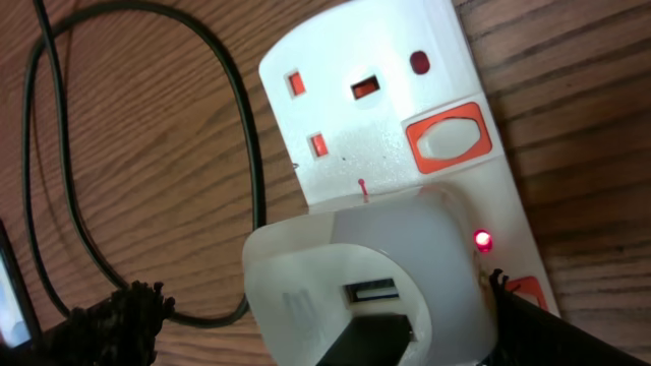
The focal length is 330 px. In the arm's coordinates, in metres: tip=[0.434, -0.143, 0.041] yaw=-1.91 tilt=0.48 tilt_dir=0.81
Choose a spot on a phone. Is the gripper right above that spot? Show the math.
Phone: at (18, 321)
Spot straight below the gripper: (321, 302)
Gap right in the image ≈ -0.347 m
Gap up in the image ≈ -0.151 m
Image right, in the arm's axes = (cos(yaw), sin(yaw)) = (cos(-1.91), sin(-1.91)) = (-0.333, -0.943)
Image up, in the arm's axes = (-sin(yaw), cos(yaw)) = (0.943, -0.333)
Move = gap right × image right + gap up × image up = -0.347 × (-0.333, -0.943) + (-0.151) × (0.943, -0.333) = (-0.027, 0.378) m
Goal = tip + move = (0.434, -0.143) + (-0.027, 0.378) = (0.407, 0.235) m
Length of the move = √((-0.027)² + 0.378²) = 0.379 m
Lined up (within 0.02 m)? 0.379 ≥ 0.02, so no
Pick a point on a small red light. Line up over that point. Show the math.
Small red light: at (482, 237)
Spot straight below the gripper: (321, 302)
Gap right in the image ≈ 0.040 m
Gap up in the image ≈ 0.017 m
Image right, in the arm's axes = (cos(yaw), sin(yaw)) = (cos(-1.91), sin(-1.91)) = (-0.333, -0.943)
Image up, in the arm's axes = (-sin(yaw), cos(yaw)) = (0.943, -0.333)
Move = gap right × image right + gap up × image up = 0.040 × (-0.333, -0.943) + 0.017 × (0.943, -0.333) = (0.003, -0.043) m
Goal = tip + move = (0.434, -0.143) + (0.003, -0.043) = (0.437, -0.186) m
Length of the move = √(0.003² + (-0.043)²) = 0.043 m
Lined up before the move (within 0.02 m)? 0.043 ≥ 0.02, so no
